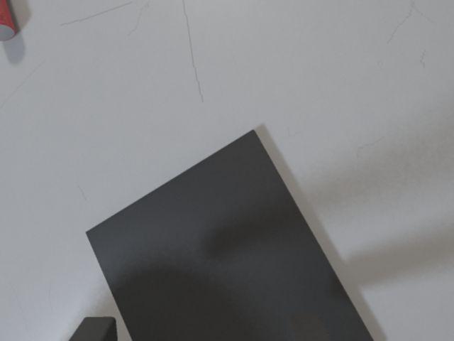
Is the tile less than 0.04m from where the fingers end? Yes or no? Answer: yes
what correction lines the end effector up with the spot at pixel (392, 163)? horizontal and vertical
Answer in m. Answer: right by 0.071m, up by 0.053m
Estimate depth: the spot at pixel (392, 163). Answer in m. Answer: 0.117m
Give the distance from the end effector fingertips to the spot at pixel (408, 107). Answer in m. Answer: 0.109m
